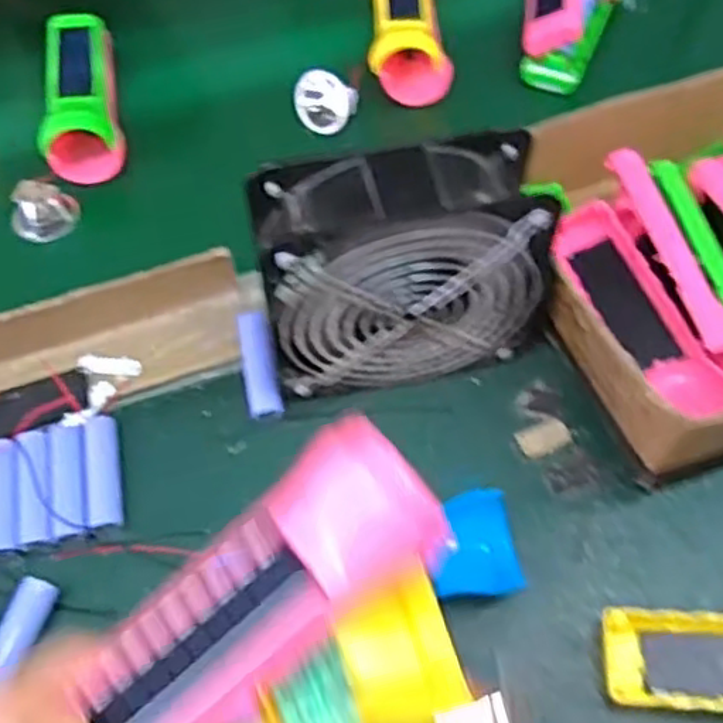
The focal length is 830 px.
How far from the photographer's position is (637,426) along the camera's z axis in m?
0.440

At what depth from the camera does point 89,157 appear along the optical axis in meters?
0.593

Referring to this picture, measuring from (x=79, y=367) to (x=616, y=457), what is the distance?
0.325 metres

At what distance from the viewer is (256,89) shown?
0.982 metres

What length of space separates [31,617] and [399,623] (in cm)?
21.3

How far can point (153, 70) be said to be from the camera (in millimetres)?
922

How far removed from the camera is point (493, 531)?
0.455 m

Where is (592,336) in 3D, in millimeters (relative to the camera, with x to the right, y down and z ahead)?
(120, -15, 436)

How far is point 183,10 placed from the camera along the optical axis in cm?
90.4

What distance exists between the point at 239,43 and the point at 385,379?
0.617 m

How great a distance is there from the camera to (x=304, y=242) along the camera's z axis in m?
0.383

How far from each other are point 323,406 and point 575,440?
0.490 feet

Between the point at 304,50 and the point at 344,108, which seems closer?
the point at 344,108

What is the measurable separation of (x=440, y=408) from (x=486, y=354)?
0.042 metres

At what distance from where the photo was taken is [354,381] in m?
0.483

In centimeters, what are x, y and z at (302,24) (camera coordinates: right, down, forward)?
(-7.0, -39.8, 95.3)

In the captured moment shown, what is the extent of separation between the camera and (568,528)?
46.4cm

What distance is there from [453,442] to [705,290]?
0.535 feet

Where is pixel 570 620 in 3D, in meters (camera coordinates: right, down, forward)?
(0.108, 0.132, 0.440)
